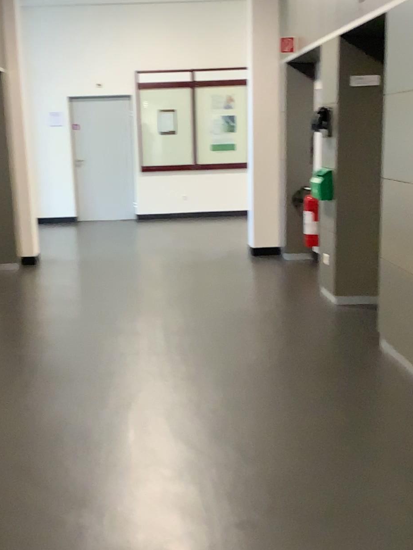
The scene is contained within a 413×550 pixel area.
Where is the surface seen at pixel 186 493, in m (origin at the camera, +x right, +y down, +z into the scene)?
(-0.08, 0.87, 2.85)

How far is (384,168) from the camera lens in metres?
4.47

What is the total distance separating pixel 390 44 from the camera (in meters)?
4.18

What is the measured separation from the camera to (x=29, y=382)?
412 centimetres

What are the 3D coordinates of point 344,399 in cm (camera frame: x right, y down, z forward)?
(73, 66, 382)

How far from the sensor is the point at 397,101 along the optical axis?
13.8ft

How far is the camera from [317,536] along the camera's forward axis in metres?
2.55

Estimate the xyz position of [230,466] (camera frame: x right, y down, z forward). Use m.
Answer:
(0.10, 0.82, 3.08)

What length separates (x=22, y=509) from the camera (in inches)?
107

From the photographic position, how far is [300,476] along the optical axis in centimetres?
298

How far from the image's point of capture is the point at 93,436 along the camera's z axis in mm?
3383

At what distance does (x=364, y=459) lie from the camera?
10.3 feet
